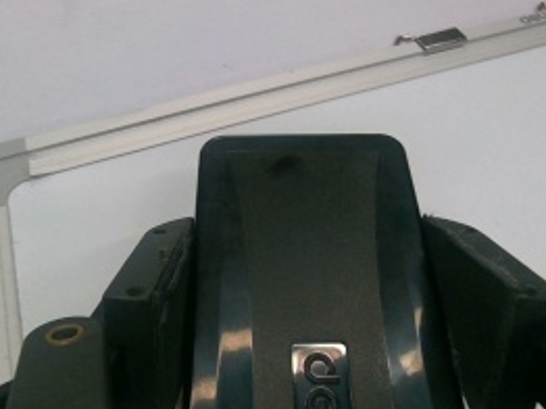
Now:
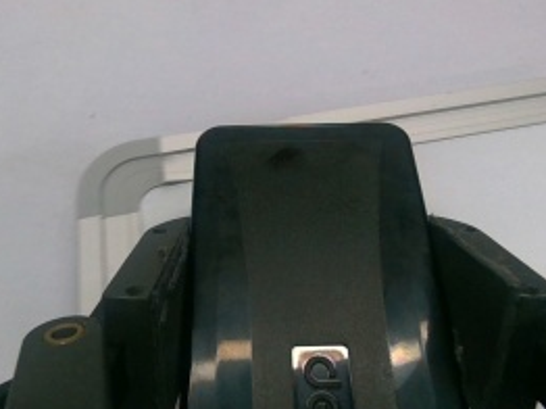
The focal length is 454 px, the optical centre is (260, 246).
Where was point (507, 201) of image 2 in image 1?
hidden
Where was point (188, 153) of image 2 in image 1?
[54, 149]
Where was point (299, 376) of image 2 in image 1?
moved
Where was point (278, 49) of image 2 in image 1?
[143, 51]
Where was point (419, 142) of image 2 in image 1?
[268, 115]
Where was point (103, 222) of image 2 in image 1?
out of view
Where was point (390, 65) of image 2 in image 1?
[248, 55]
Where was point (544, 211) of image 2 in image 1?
hidden
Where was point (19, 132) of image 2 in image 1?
out of view
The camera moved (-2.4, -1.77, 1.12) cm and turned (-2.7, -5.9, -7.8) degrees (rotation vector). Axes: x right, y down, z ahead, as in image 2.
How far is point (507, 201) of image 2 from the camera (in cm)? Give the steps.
Same point in image 1: hidden, so can't triangulate
Depth ≈ 13.1 cm
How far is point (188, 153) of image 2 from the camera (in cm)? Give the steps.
Same point in image 1: (54, 149)
Lens distortion: small
With the camera's turn undone = (54, 149) rotated by (2.7, 5.9, 7.8) degrees = (122, 107)
Shift in x = 122 - 188 = -66 px
Pixels from centre = 122 - 260 = -138 px
Depth = (focal length × move right - pixels from centre × move ahead) / shift = (454 × (-2.4) - (-138) × 1.12) / (-66) = (-1089.6 - (-154.56)) / (-66) = -935.04 / (-66) = 14.2 cm
